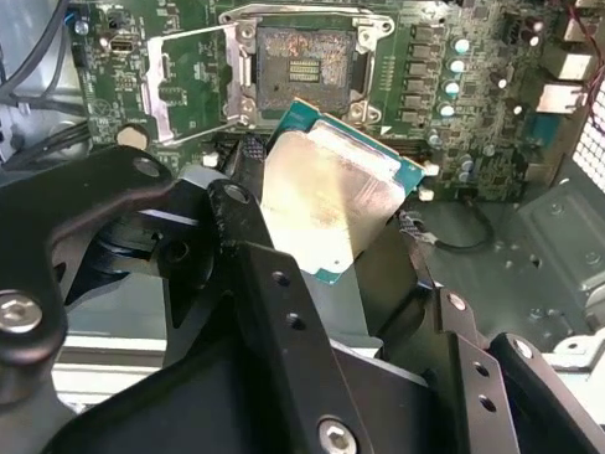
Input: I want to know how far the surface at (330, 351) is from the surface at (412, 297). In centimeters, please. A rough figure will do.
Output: 5 centimeters
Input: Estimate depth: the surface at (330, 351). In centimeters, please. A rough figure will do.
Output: 8 centimeters
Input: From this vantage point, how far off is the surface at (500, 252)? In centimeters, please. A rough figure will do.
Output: 31 centimeters
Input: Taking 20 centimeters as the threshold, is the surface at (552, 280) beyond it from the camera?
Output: Yep
